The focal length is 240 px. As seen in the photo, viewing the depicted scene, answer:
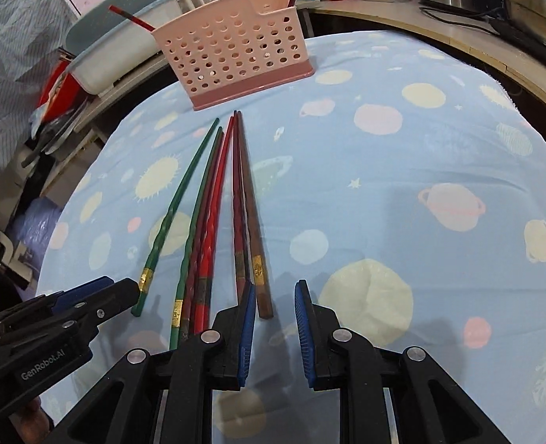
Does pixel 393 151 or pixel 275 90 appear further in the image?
pixel 275 90

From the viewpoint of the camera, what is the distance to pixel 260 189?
0.193 meters

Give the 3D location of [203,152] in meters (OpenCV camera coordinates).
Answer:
(-0.075, -0.075, 0.251)

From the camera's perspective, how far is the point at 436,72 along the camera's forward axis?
0.228m

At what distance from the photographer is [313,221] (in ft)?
0.529

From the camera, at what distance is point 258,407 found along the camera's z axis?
0.104 metres

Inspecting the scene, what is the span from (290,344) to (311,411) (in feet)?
0.132

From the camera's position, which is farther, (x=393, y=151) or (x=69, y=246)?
(x=69, y=246)

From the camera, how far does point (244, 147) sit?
0.227 m

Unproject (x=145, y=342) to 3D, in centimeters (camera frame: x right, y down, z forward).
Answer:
(-9.4, 8.8, 14.6)

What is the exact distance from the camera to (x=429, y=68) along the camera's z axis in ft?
0.777

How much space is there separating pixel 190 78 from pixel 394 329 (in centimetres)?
36.2

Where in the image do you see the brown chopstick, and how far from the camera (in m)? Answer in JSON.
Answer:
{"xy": [251, 209], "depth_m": 0.179}

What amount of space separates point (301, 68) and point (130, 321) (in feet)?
1.146

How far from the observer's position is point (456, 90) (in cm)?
19.9

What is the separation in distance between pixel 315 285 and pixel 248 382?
0.068m

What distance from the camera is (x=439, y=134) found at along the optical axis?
0.171 metres

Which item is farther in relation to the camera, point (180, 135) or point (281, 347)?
point (180, 135)
